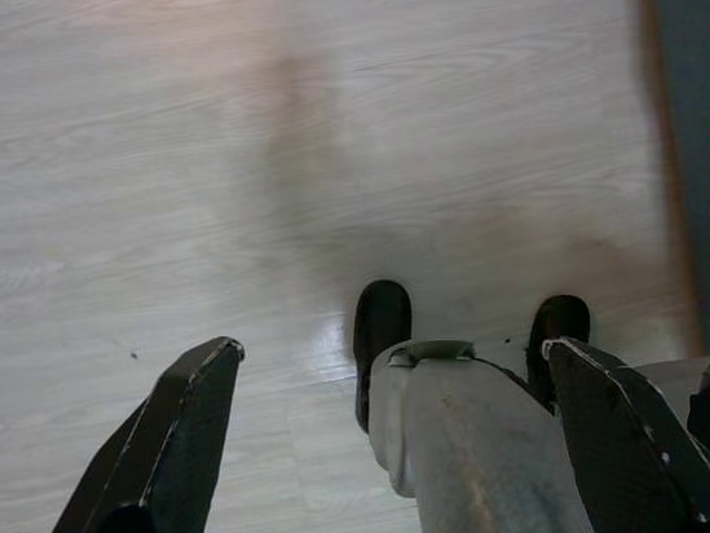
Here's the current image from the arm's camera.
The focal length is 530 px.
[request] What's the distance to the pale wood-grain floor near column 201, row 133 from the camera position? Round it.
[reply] 0.66 metres
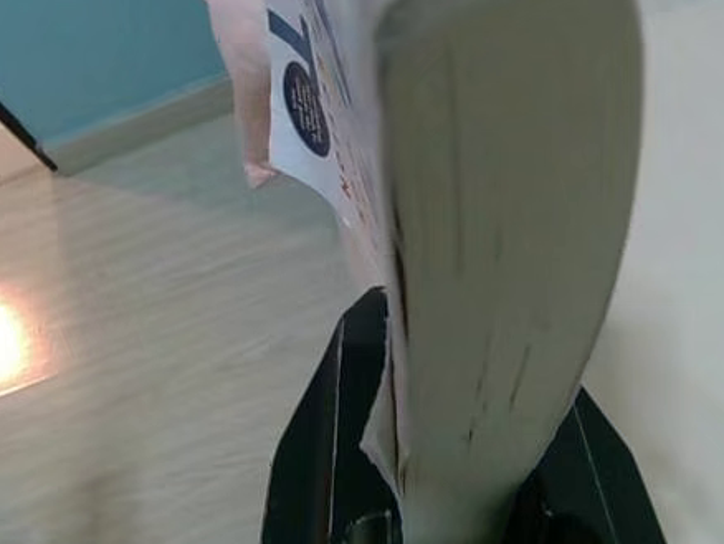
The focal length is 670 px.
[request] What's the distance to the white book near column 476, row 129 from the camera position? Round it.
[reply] 0.05 metres
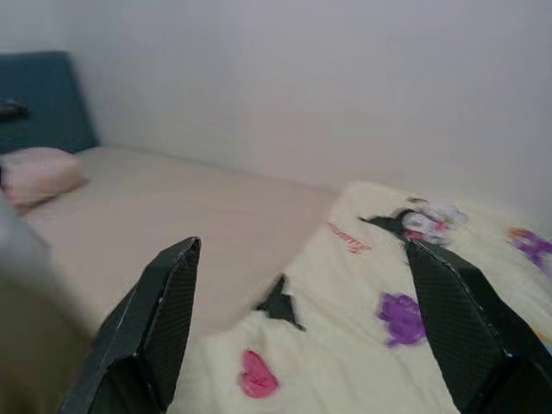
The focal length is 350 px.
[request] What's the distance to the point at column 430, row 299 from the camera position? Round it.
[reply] 0.10 metres
